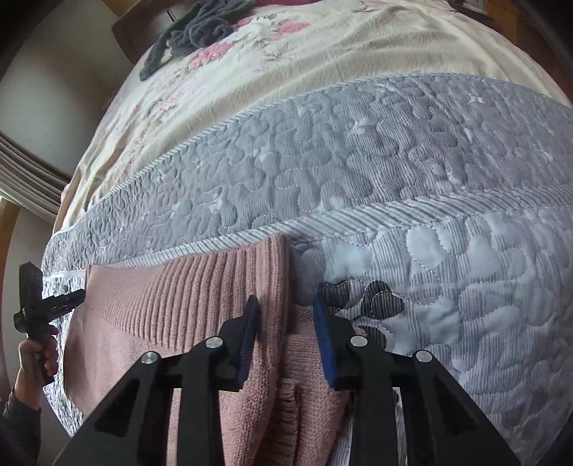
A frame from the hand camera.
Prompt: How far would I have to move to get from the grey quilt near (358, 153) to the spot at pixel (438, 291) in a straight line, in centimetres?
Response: Roughly 10.4 centimeters

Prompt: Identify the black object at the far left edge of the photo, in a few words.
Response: a hand-held gripper device

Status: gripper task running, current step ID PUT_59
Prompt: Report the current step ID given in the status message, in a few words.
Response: PUT_59

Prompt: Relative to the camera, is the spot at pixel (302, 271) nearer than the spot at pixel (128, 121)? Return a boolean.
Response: True

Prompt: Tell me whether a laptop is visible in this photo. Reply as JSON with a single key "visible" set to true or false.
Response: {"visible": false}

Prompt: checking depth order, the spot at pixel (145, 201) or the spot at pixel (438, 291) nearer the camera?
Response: The spot at pixel (438, 291)

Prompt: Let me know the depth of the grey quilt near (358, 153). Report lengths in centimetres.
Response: Roughly 14.0 centimeters

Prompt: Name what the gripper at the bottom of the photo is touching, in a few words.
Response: pinkish-brown ribbed fabric

